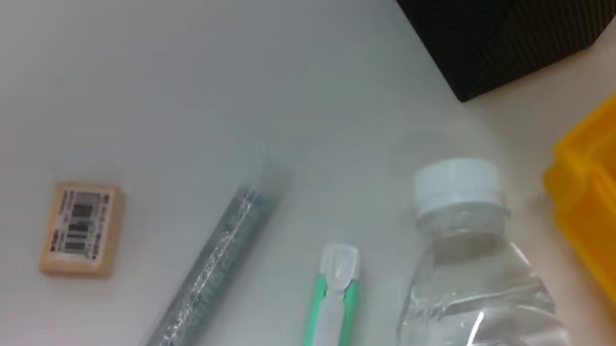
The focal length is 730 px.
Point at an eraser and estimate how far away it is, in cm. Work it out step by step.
Location: (87, 212)
Endpoints: (74, 275), (91, 184)
Apparent span = √((91 − 74)² + (275 − 184)²) = 93 px
Actual span ≈ 3.2 cm
Distance from the camera = focal length × actual span / apparent span = 730 × 3.2 / 93 = 25.1 cm
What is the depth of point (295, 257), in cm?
27.2
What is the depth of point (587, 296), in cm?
28.2
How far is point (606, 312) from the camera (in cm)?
28.1
